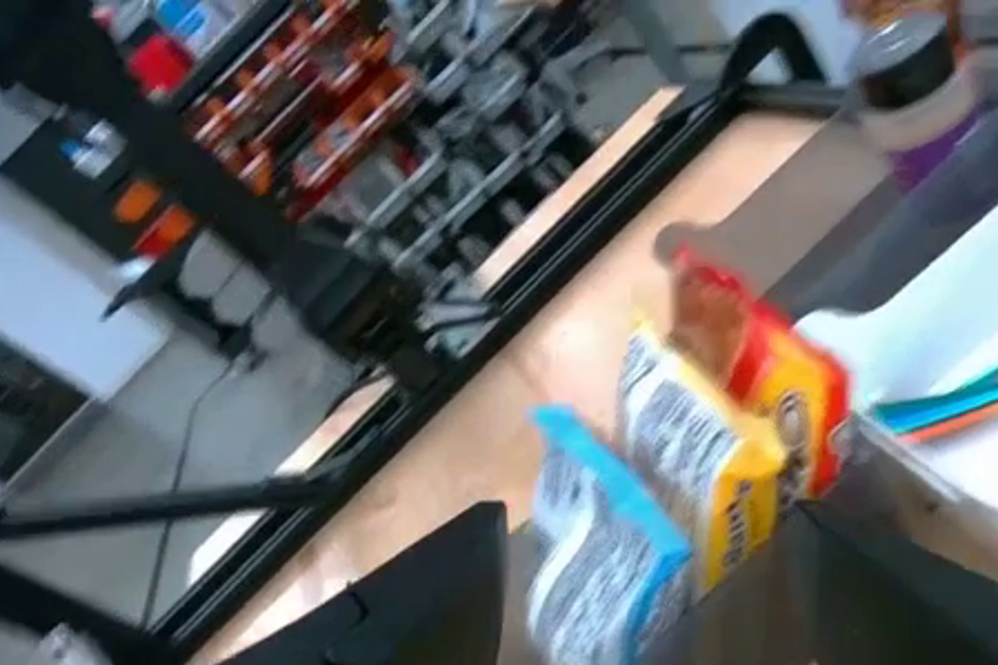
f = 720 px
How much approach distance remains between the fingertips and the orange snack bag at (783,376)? Something like 14.4 cm.
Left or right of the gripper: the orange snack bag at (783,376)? Right.
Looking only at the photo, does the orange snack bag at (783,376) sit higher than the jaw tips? Yes.
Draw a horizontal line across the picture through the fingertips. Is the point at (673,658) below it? Yes.
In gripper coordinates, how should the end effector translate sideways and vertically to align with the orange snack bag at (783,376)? It's 6.2 cm right and 2.4 cm down in the gripper's frame.
